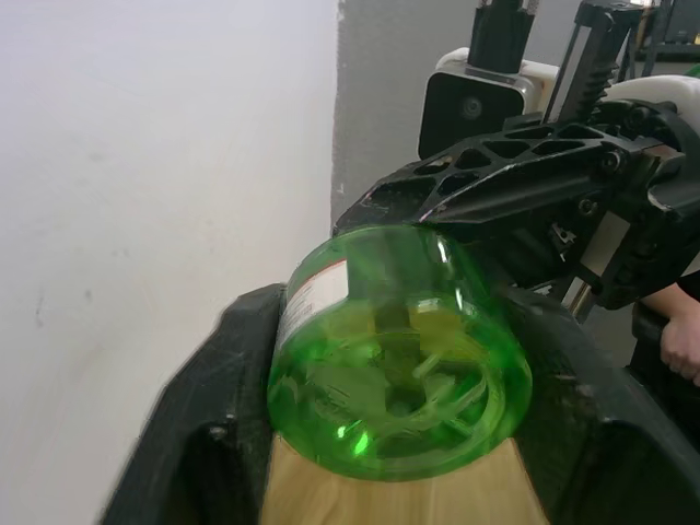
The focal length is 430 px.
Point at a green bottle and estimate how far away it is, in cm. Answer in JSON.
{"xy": [401, 380], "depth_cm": 7.3}
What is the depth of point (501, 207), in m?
0.095
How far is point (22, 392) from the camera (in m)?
0.215
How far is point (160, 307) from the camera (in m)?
0.310
